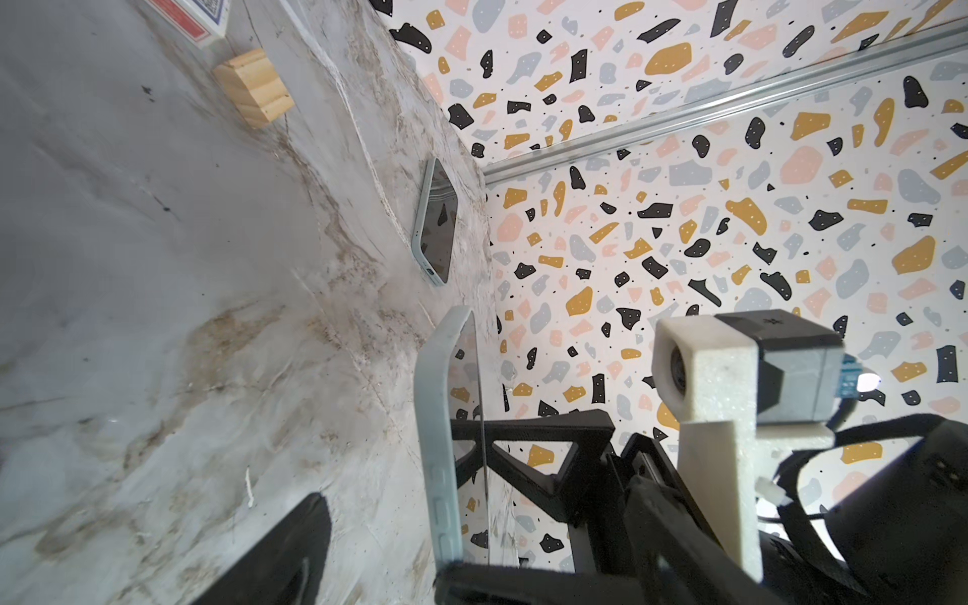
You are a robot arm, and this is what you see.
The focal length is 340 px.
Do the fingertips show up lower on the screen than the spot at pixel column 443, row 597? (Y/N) N.
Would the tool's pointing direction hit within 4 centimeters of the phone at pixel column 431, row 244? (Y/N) N
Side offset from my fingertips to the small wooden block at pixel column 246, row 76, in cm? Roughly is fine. 12 centimeters left to line up with the small wooden block at pixel column 246, row 76.
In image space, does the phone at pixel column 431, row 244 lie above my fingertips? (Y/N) Y.
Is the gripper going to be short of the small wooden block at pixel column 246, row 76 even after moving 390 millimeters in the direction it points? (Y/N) N
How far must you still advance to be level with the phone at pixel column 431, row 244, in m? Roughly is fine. 0.32 meters.
